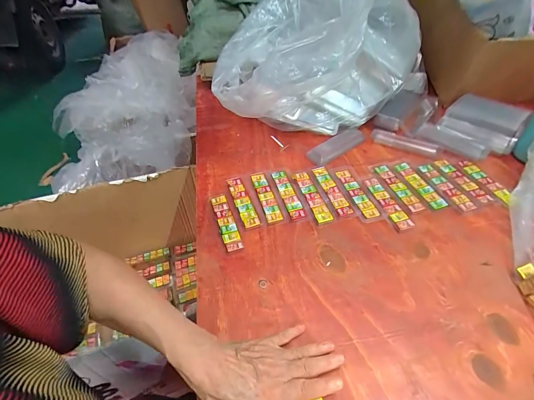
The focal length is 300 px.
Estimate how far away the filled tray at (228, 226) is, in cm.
47.7
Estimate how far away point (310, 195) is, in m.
0.503
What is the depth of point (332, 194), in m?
0.514
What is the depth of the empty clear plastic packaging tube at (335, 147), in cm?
59.9
